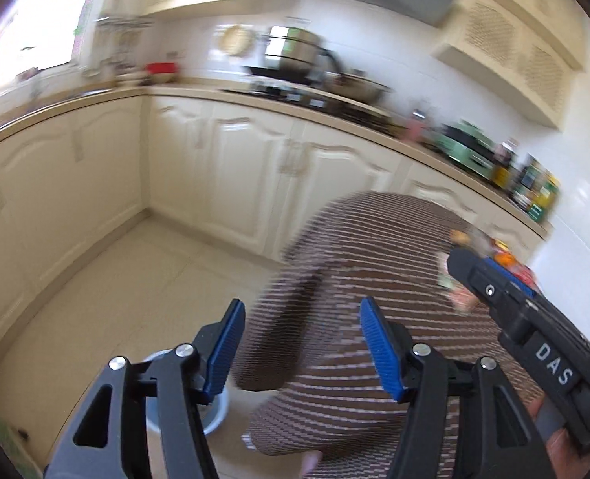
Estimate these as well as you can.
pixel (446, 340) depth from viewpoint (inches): 7.7
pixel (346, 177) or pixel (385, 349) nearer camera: pixel (385, 349)
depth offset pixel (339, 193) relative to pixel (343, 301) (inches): 26.7
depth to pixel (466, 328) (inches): 8.4
